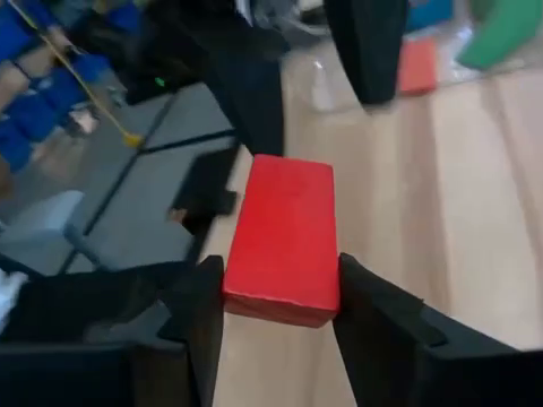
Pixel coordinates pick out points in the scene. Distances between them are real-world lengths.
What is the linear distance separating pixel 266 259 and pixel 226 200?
23.9 cm

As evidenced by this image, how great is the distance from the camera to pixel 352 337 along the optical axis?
3.45 inches

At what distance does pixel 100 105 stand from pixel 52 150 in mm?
653

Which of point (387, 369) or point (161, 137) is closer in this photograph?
point (387, 369)

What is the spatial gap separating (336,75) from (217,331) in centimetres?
37.1

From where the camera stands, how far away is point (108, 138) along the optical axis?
284.1 centimetres

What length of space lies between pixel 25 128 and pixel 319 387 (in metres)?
3.293

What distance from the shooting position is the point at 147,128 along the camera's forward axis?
2684mm

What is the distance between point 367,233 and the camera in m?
0.255

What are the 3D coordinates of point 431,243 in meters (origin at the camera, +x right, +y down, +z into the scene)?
(0.098, 0.025, 0.231)

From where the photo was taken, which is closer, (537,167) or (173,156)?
(537,167)

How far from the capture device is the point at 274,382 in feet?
0.699

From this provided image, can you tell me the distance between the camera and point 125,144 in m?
2.606

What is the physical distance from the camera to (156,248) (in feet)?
5.501

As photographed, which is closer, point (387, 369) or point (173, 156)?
point (387, 369)

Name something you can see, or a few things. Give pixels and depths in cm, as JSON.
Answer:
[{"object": "red block", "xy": [282, 240], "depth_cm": 10.4}]

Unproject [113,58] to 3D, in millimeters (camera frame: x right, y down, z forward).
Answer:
(-248, -228, 559)

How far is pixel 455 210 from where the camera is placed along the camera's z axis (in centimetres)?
23.9
